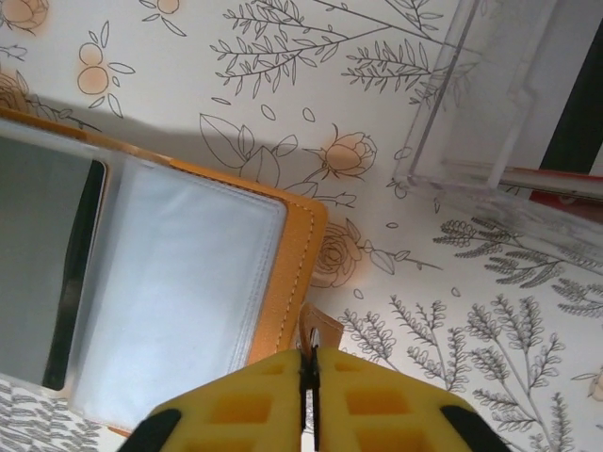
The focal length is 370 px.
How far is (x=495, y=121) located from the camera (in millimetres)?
120

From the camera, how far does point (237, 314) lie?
0.420ft

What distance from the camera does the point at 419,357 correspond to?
145 millimetres

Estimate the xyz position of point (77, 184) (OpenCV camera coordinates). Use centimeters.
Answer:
(-7.9, -1.5, 12.8)

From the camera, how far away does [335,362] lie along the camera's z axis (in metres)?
0.081

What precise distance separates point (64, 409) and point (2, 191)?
0.310 feet

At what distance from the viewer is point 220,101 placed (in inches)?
5.61

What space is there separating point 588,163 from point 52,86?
7.28 inches

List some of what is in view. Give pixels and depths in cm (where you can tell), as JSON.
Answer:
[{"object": "red strip", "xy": [565, 200], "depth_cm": 10.1}, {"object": "card holder", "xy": [297, 254], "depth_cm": 12.7}, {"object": "flat grey credit card", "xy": [38, 263], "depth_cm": 13.1}, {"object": "clear plastic rack", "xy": [471, 104]}]

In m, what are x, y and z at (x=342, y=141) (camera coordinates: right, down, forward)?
(0.015, -0.032, 0.141)

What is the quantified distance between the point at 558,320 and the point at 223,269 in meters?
0.129

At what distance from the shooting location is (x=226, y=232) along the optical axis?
0.126m

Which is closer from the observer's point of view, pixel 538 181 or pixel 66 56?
pixel 538 181

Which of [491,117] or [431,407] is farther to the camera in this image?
[491,117]

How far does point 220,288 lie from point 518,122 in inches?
4.20

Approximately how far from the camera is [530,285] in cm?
14.1

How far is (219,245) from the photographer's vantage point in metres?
0.126
